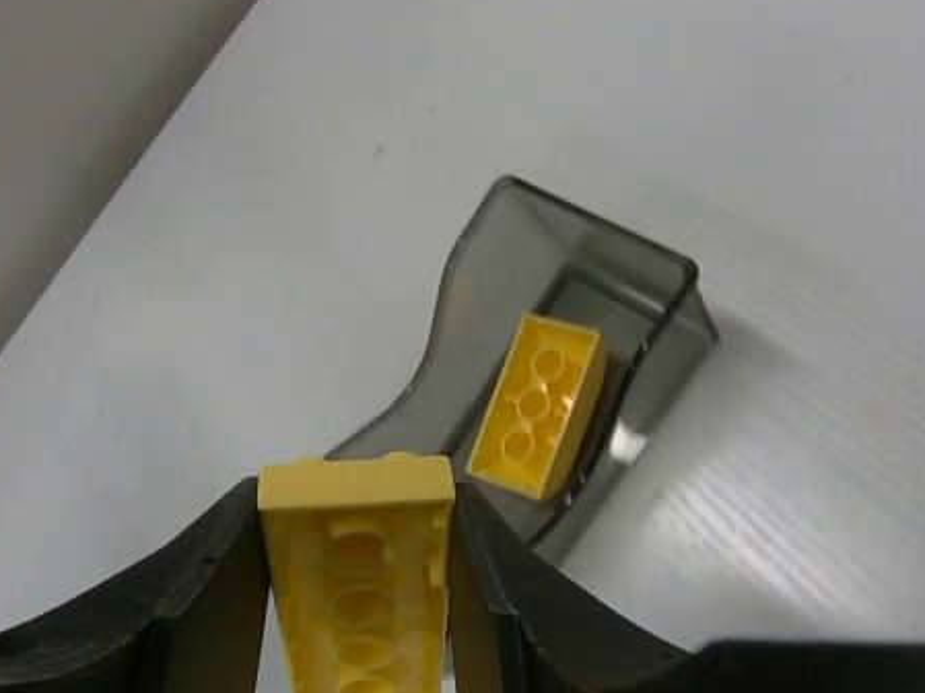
(1) Locate a long yellow lego and estimate the distance from the camera (mm).
Solution: (357, 636), 151 millimeters
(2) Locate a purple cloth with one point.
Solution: The camera can't see the purple cloth from here.
